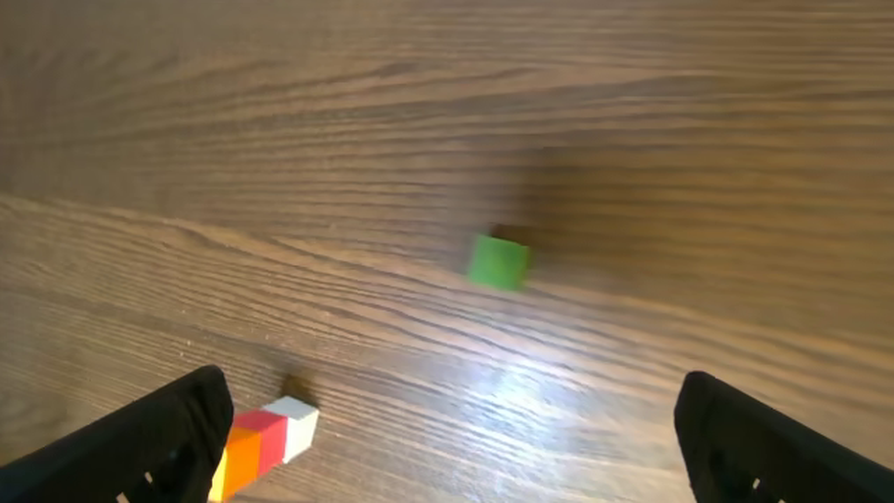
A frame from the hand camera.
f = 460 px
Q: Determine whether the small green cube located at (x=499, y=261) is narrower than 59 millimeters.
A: Yep.
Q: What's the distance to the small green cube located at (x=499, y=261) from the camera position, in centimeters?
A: 24.5 centimeters.
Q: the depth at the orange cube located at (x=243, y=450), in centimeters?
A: 23.3 centimeters.
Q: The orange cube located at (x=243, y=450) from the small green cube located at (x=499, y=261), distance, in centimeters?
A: 16.4 centimeters.
